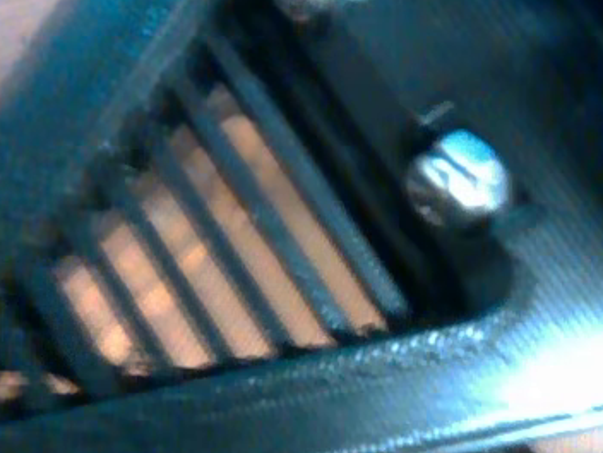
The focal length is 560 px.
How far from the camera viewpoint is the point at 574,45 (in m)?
0.044

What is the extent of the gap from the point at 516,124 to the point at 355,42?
15 millimetres

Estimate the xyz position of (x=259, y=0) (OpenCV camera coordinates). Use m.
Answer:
(-0.004, -0.020, 0.051)

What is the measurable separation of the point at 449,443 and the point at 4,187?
0.138 ft

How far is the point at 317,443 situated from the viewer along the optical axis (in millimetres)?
42

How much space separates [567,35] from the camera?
44 millimetres

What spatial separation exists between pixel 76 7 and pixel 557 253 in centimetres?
4.5

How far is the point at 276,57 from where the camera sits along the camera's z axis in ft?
0.166

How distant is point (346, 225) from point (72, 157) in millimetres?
24

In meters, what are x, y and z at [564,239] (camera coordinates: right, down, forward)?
(0.020, 0.001, 0.042)

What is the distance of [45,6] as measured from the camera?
17.81 inches

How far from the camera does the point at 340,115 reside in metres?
0.048

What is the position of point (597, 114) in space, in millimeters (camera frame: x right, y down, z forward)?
(23, -9, 43)

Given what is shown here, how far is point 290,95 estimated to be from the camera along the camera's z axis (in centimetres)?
5.0

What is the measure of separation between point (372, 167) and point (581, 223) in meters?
0.017

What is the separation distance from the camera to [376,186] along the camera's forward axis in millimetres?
47

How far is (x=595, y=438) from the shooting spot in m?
0.401

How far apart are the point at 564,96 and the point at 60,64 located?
0.042m
